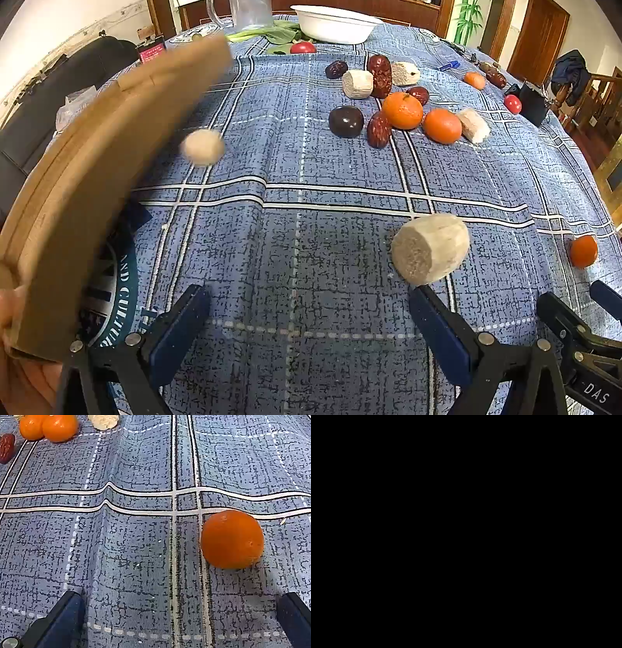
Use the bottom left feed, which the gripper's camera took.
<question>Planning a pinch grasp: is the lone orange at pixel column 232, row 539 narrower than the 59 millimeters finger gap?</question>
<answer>yes</answer>
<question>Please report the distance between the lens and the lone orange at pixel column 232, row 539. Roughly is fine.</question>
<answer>10 centimeters from the camera.</answer>
